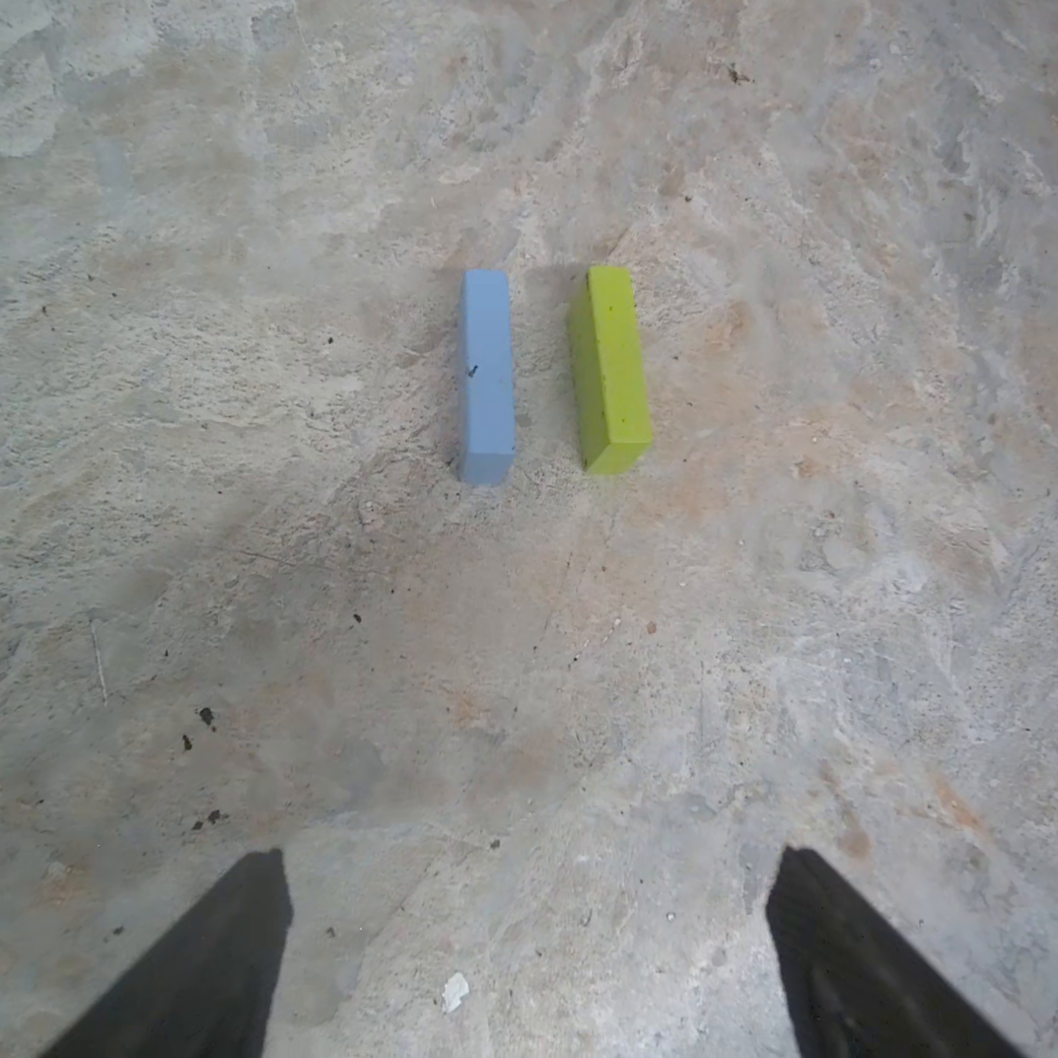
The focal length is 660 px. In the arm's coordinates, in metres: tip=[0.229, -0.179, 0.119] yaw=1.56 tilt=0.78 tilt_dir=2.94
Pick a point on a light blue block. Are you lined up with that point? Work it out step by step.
Light blue block: at (487, 377)
Going straight down, the gripper lands at: (453, 802)
Gap right in the picture ~ 0.005 m
Gap up in the picture ~ 0.119 m
Picture right, in the arm's axes = (cos(yaw), sin(yaw)) = (cos(1.56), sin(1.56)) = (0.011, 1.000)
Picture up, in the arm's axes = (-sin(yaw), cos(yaw)) = (-1.000, 0.011)
Move = gap right * picture right + gap up * picture up = 0.005 * (0.011, 1.000) + 0.119 * (-1.000, 0.011) = (-0.119, 0.006) m
Goal = tip + move = (0.229, -0.179) + (-0.119, 0.006) = (0.110, -0.173) m
Distance to move = sqrt((-0.119)**2 + 0.006**2) = 0.119 m
Lined up (within 0.02 m)? 0.119 >= 0.02, so no
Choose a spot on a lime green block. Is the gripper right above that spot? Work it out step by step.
Lime green block: at (610, 368)
Going straight down, the gripper lands at: (453, 802)
Gap right in the picture ~ 0.046 m
Gap up in the picture ~ 0.126 m
Picture right, in the arm's axes = (cos(yaw), sin(yaw)) = (cos(1.56), sin(1.56)) = (0.011, 1.000)
Picture up, in the arm's axes = (-sin(yaw), cos(yaw)) = (-1.000, 0.011)
Move = gap right * picture right + gap up * picture up = 0.046 * (0.011, 1.000) + 0.126 * (-1.000, 0.011) = (-0.125, 0.047) m
Goal = tip + move = (0.229, -0.179) + (-0.125, 0.047) = (0.104, -0.132) m
Distance to move = sqrt((-0.125)**2 + 0.047**2) = 0.134 m
Lined up (within 0.02 m)? 0.134 >= 0.02, so no
